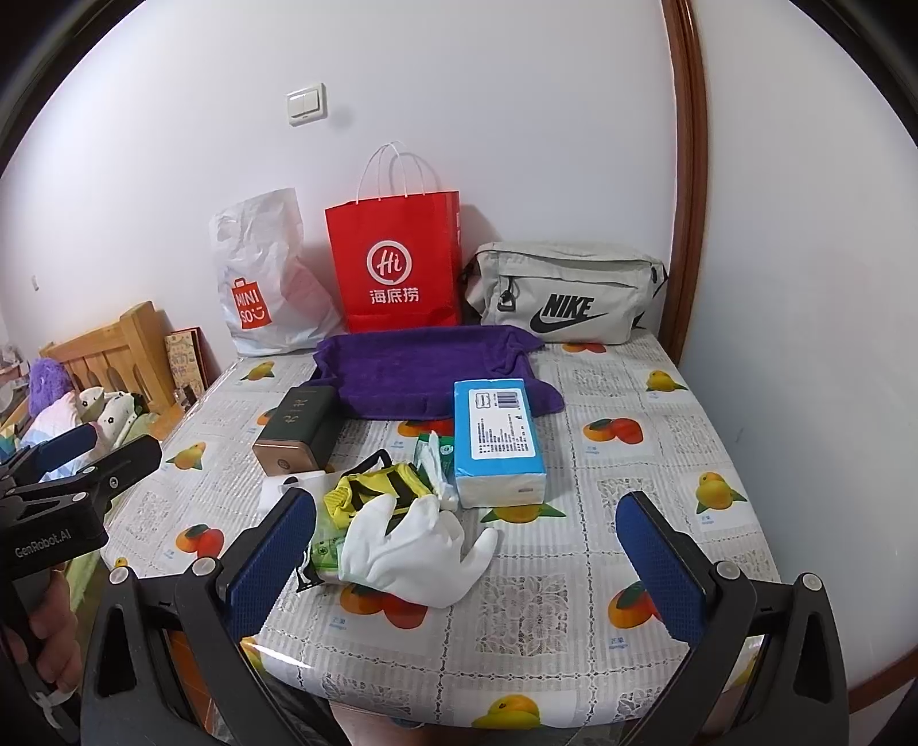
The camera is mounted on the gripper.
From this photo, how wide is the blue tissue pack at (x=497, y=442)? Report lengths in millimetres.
I'd put it at 87 mm.

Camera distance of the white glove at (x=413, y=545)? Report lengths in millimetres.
Its depth is about 275 mm.

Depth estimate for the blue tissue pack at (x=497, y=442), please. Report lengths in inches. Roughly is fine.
The camera is 14 in from the blue tissue pack at (x=497, y=442).

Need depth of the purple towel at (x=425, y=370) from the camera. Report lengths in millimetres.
About 582 mm from the camera.

